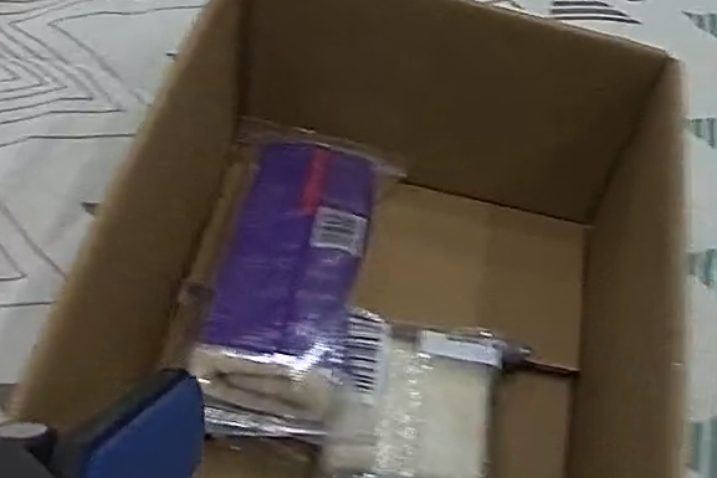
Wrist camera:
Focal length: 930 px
> After a pan to centre the cardboard box seen at (536, 219) that goes twice as far as needed, on which side of centre does the cardboard box seen at (536, 219) end up, right or left?
A) left
B) right
A
> In photo terms, if a rope tied to the cardboard box seen at (536, 219) is pulled rightwards, does the cardboard box seen at (536, 219) move toward the centre or away from the centre?
A) away from the centre
B) toward the centre
A
